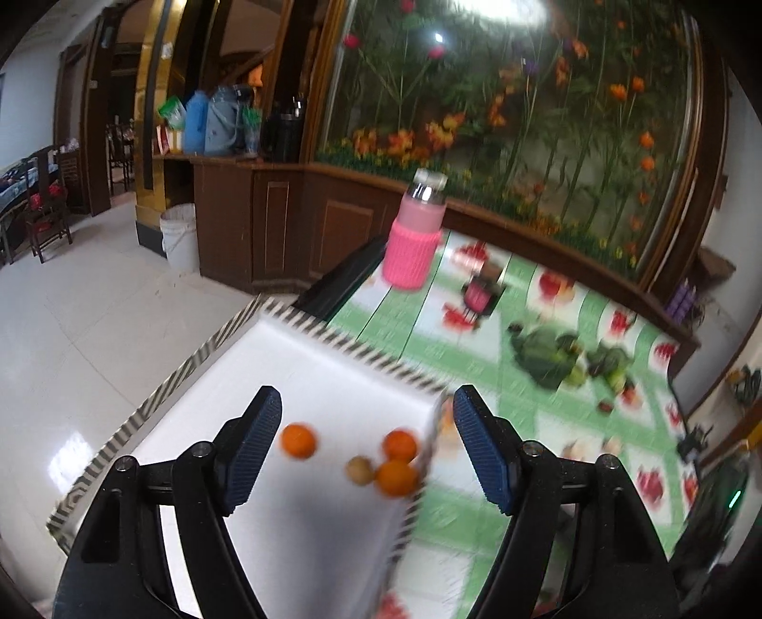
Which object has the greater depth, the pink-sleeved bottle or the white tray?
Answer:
That would be the pink-sleeved bottle.
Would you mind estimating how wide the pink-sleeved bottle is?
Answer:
Close to 2.9 inches.
